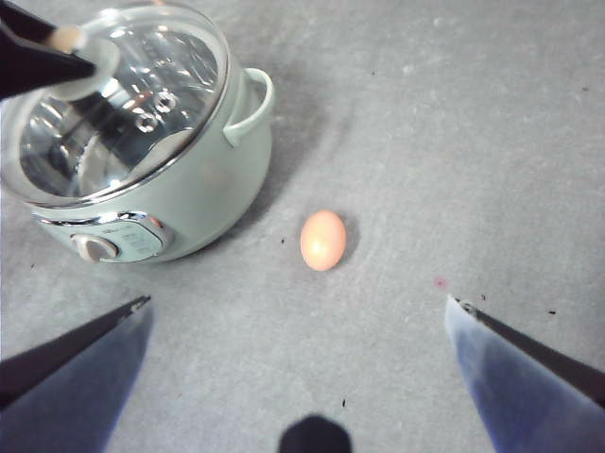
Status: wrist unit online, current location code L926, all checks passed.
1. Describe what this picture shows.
A pale green electric pot with a glass lid sits on a grey surface near a brown egg, with a dark gripper at the lid's knob and gripper fingers at the bottom edges.
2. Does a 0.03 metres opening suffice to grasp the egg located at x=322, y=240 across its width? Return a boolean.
False
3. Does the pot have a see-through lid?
Yes, it does.
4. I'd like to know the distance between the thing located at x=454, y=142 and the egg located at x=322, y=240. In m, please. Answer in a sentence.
The distance is about 0.176 metres.
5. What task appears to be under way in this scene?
Handling the lid of a cooking pot
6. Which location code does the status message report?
L926
